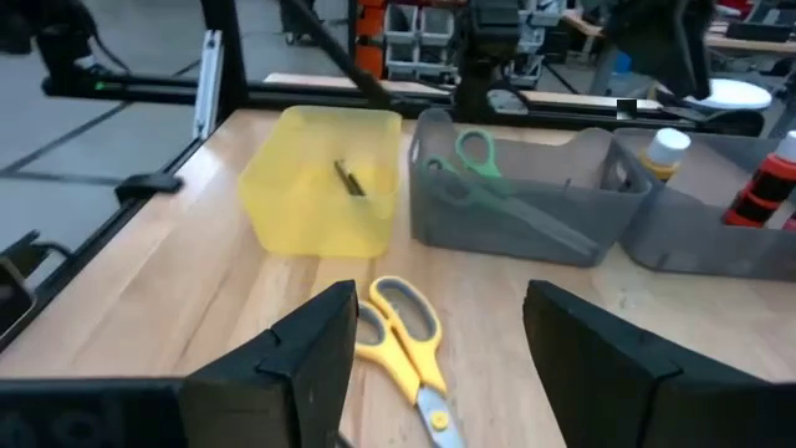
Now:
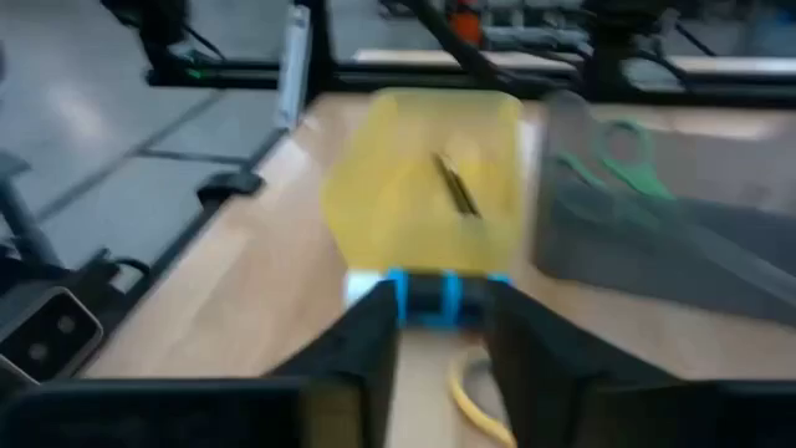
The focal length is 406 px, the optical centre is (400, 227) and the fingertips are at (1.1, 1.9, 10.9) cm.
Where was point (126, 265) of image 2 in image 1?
[53, 249]
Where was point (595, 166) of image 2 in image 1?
[457, 164]
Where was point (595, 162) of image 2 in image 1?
[457, 162]
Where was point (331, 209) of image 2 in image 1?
[249, 198]
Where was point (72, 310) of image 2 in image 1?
[11, 282]
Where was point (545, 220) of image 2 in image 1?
[420, 205]
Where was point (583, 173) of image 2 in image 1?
[449, 170]
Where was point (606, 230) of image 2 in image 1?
[463, 210]
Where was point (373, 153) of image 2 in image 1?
[284, 157]
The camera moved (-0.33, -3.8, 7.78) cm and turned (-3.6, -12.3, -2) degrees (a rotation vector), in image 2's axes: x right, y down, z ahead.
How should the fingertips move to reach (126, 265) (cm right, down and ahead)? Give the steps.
In image 1: (53, 249)
Lens distortion: small
Without the rotation = (53, 249) rotated by (3.6, 12.3, 2) degrees = (182, 213)
Shift in x = 182 − 126 = 56 px
Pixels from centre = 182 − 400 = -218 px
Depth = (focal length × move right − pixels from centre × move ahead) / shift = (406 × (-0.33) − (-218) × 7.78) / 56 = (-133.98 − (-1696.04)) / 56 = 1562.06 / 56 = 27.9 cm
Right of the camera ≈ -19.0 cm
Down from the camera ≈ 2.7 cm
Offset = (right, down, depth) − fingertips = (-19.0, 2.7, 27.9) − (1.1, 1.9, 10.9) = (-20.1, 0.8, 17.0) cm
Between the fingers? no
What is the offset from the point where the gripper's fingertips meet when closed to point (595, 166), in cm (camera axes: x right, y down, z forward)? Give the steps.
In image 1: (457, 164)
Lens distortion: small
Without the rotation = (457, 164) rotated by (3.6, 12.3, 2) degrees = (554, 137)
Shift in x = 554 − 595 = -41 px
Pixels from centre = 554 − 400 = 154 px
Depth = (focal length × move right − pixels from centre × move ahead) / shift = (406 × (-0.33) − 154 × 7.78) / (-41) = (-133.98 − 1198.12) / (-41) = -1332.1 / (-41) = 32.5 cm
Right of the camera = (x − centre x) × depth / focal length = (595 − 400) × 32.5 / 406 = 15.6 cm
Down from the camera = (y − centre y) × depth / focal length = (166 − 227) × 32.5 / 406 = -4.9 cm
Offset = (right, down, depth) − fingertips = (15.6, -4.9, 32.5) − (1.1, 1.9, 10.9) = (14.5, -6.8, 21.6) cm
Between the fingers? no
